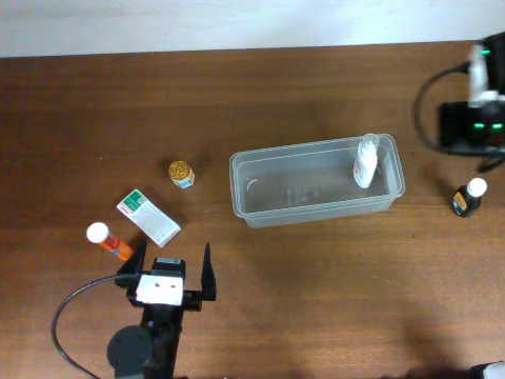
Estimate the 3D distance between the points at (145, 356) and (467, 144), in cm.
48.7
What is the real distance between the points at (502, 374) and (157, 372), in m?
0.45
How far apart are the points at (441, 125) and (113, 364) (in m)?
0.52
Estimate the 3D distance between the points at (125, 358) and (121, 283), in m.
0.14
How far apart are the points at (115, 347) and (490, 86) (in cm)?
54.2
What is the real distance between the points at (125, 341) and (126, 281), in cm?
11.7
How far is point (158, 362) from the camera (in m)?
0.61
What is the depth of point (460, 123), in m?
0.63
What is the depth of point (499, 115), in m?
0.49
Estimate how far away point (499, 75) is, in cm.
52.8
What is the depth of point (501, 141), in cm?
49.5
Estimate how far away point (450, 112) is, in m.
0.63
